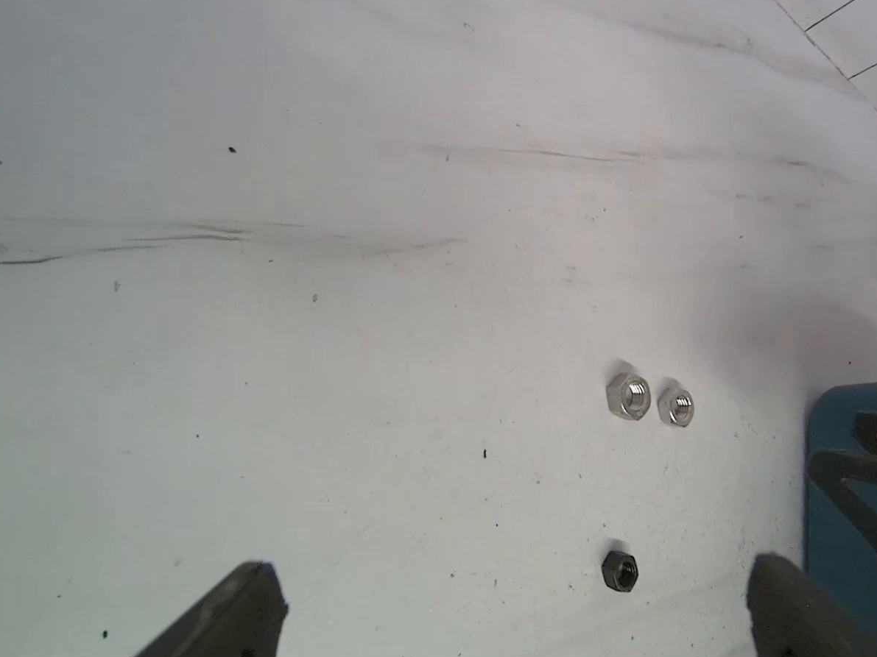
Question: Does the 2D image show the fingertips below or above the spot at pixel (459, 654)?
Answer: above

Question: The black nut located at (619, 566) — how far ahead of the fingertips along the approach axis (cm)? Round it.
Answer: 12

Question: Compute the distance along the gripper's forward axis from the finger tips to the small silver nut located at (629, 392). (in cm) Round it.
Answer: 19

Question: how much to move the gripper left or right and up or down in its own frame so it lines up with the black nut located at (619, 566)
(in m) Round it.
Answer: right by 0.07 and down by 0.17

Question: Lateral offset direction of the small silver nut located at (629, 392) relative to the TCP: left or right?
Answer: right

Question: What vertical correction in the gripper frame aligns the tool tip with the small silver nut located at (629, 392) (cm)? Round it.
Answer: down by 10

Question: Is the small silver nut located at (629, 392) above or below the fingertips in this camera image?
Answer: above

